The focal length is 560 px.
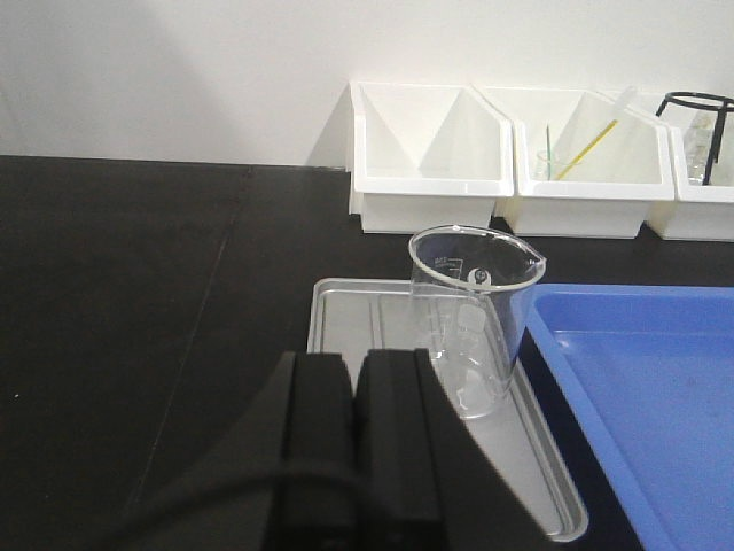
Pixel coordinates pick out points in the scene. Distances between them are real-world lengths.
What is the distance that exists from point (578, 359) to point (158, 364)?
29.2 cm

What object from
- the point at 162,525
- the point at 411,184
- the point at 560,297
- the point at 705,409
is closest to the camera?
the point at 162,525

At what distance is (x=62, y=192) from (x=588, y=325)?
0.558 meters

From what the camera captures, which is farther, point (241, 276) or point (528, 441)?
point (241, 276)

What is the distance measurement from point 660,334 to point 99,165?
0.647 m

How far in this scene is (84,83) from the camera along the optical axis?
2.302 ft

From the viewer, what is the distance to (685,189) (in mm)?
553

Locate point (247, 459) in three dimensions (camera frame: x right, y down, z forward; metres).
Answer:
(-0.015, 0.029, 0.078)

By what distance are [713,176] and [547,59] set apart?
0.808ft

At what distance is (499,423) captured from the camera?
1.127ft

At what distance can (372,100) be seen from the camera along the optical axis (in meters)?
0.714

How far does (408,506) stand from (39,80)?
77.8cm

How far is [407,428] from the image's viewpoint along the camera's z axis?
3.51 inches

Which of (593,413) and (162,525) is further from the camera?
(593,413)

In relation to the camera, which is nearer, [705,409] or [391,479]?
[391,479]

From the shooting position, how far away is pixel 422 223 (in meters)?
0.572

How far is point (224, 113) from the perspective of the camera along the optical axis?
0.726 metres

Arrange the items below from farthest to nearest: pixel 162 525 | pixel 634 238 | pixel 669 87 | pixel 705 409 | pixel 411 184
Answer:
pixel 669 87 > pixel 634 238 > pixel 411 184 > pixel 705 409 > pixel 162 525

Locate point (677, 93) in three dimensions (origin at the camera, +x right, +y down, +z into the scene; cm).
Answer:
(37.2, -18.2, 65.6)

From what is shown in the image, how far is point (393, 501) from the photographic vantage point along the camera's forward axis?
0.237 ft

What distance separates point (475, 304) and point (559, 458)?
3.84 inches

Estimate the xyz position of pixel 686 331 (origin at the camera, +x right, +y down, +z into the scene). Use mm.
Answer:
(254, 61, 436)

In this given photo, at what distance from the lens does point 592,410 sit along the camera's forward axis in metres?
0.319
